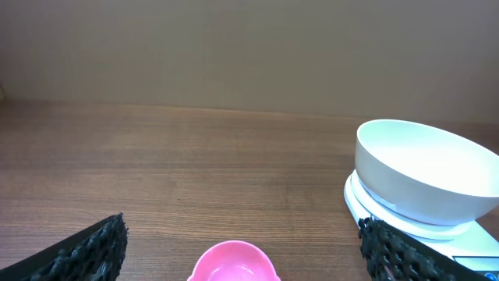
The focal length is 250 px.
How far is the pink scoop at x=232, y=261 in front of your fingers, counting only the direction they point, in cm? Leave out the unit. 9
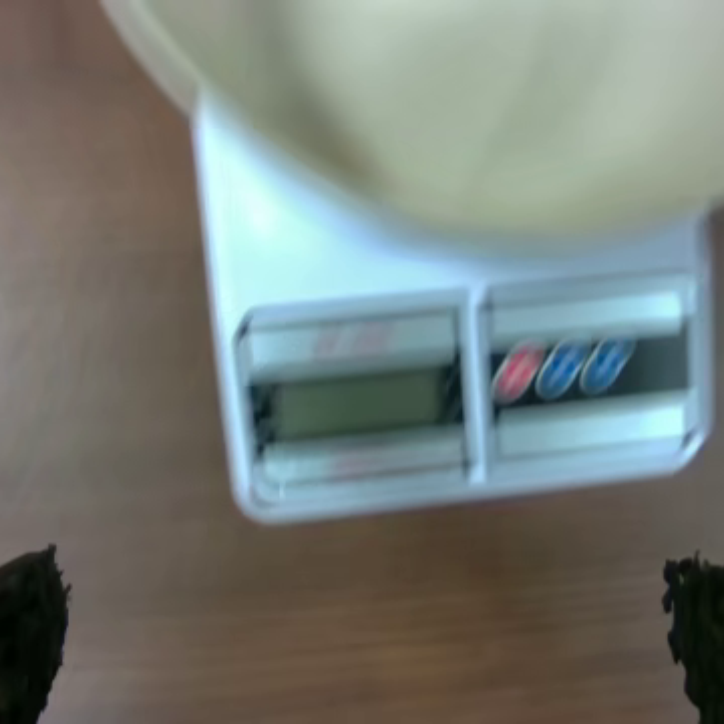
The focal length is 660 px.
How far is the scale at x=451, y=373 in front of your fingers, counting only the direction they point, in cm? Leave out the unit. 11
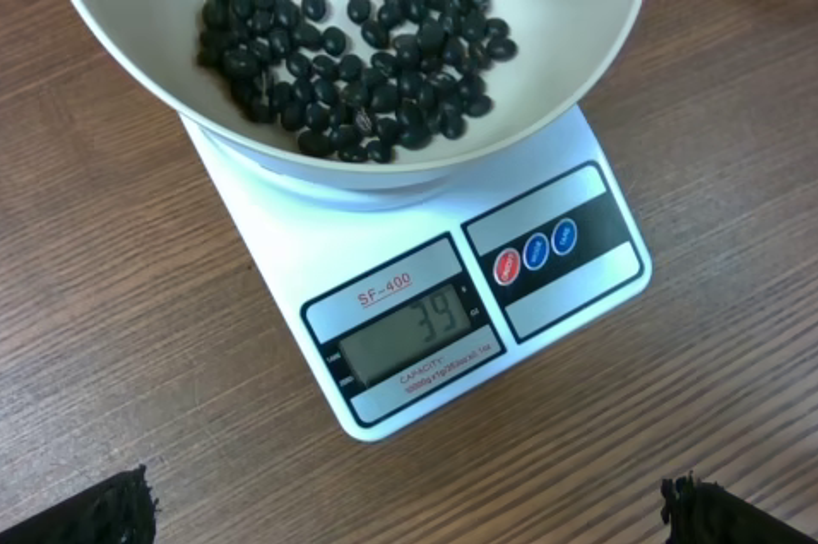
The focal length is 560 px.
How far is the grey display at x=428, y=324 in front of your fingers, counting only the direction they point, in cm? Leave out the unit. 13
